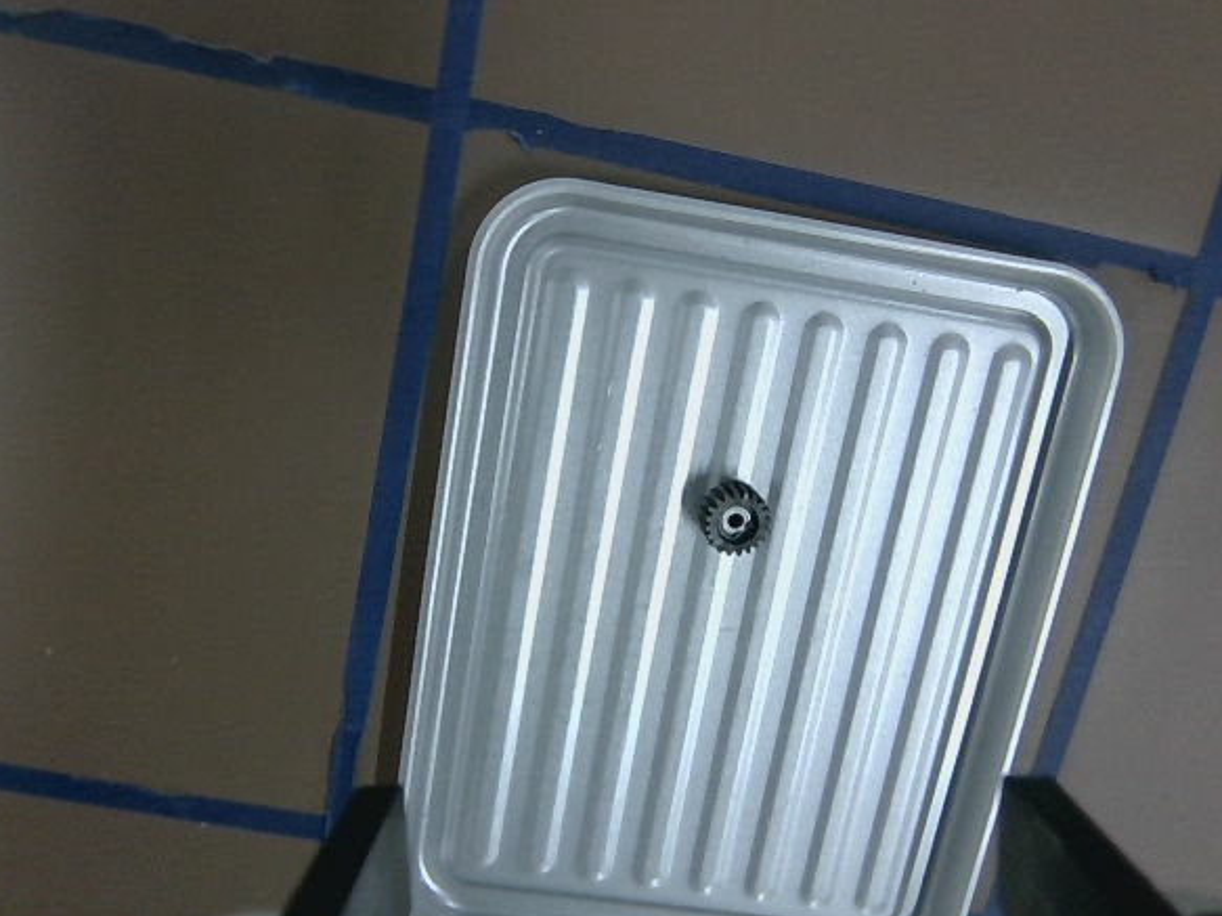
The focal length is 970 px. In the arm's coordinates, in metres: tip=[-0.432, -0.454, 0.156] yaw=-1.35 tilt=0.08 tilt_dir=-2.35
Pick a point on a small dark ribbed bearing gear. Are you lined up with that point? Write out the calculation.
Small dark ribbed bearing gear: at (734, 514)
Where the gripper would land: (639, 544)
Error right in the picture ≈ 0.030 m
Error up in the picture ≈ 0.011 m
Picture right, in the arm's axes = (cos(yaw), sin(yaw)) = (cos(-1.35), sin(-1.35)) = (0.219, -0.976)
Picture up, in the arm's axes = (-sin(yaw), cos(yaw)) = (0.976, 0.219)
Move = error right × picture right + error up × picture up = 0.030 × (0.219, -0.976) + 0.011 × (0.976, 0.219) = (0.017, -0.027) m
Target = tip + move = (-0.432, -0.454) + (0.017, -0.027) = (-0.415, -0.481) m
Distance to move = √(0.017² + (-0.027)²) = 0.032 m
Lined up (within 0.02 m)? 0.032 ≥ 0.02, so no
